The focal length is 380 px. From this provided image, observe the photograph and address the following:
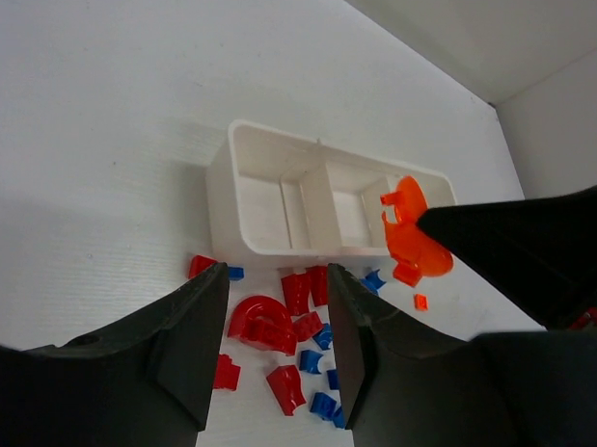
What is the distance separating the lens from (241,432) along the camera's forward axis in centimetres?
24.9

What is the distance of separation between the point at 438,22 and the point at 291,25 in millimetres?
327

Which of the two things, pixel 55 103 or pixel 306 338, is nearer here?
pixel 55 103

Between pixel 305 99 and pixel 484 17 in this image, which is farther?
pixel 484 17

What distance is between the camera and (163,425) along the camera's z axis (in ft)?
0.247

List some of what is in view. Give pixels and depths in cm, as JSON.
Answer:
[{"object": "white tray", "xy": [218, 200], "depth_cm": 27.1}, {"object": "table", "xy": [102, 109], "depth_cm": 27.1}, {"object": "scattered legos", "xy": [276, 330], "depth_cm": 27.3}]

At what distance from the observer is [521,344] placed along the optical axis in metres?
0.033

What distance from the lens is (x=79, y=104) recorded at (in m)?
0.261

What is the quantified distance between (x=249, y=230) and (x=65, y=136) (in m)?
0.144

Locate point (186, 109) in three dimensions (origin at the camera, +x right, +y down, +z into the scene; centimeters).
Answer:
(-9.4, -9.6, 31.6)

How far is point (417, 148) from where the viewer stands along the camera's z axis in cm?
54.3

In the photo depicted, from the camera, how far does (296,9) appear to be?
478 millimetres

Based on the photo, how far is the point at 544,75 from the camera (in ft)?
2.581

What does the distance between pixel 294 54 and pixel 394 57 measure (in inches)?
9.48

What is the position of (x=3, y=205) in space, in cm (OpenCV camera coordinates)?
(-16.9, -1.0, 21.3)

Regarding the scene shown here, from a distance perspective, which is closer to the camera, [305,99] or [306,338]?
[306,338]

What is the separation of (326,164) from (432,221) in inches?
5.45

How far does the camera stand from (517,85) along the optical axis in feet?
2.657
